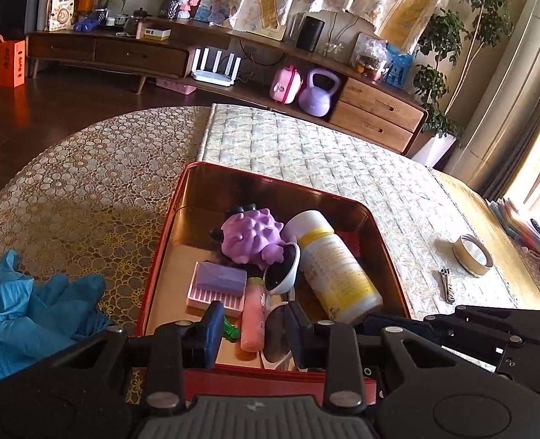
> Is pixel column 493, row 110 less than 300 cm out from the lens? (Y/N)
Y
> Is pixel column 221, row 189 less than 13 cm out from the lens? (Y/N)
N
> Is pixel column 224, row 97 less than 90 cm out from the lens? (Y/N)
N
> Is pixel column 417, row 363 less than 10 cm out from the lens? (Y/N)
Y
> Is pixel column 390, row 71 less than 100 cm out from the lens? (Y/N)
N
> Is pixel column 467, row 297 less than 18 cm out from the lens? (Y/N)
N
